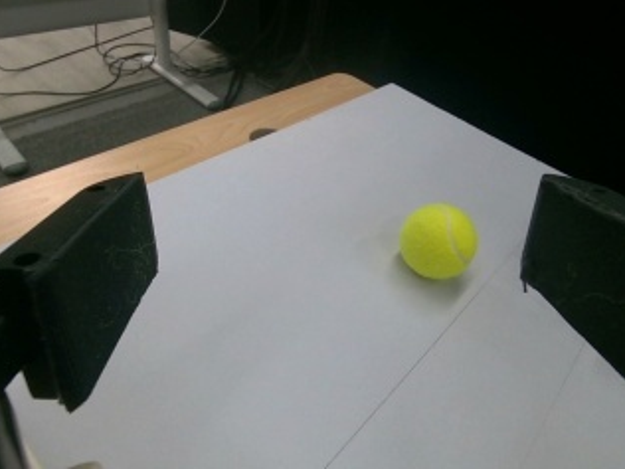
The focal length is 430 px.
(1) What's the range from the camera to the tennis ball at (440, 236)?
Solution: 35.3 centimetres.
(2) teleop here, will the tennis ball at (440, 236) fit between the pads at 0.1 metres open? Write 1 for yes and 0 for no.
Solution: 1
